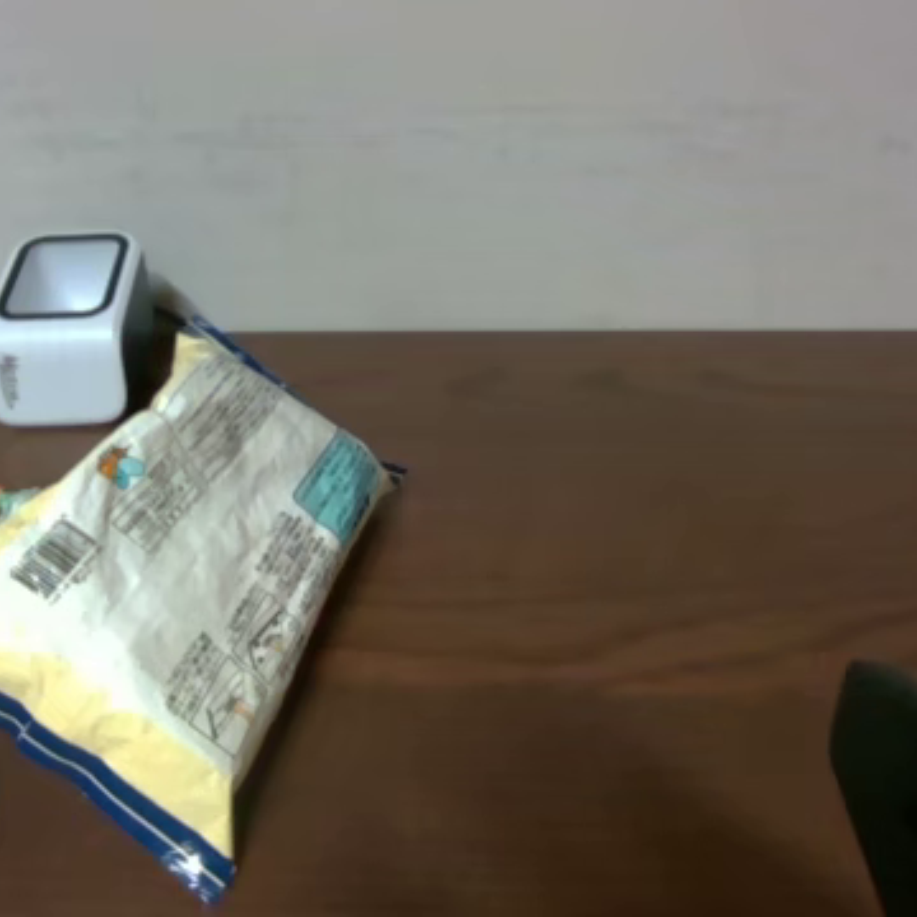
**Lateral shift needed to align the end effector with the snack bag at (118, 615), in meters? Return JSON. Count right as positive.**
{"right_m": -0.086}

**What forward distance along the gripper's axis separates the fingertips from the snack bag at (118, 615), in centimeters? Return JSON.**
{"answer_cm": 14.3}

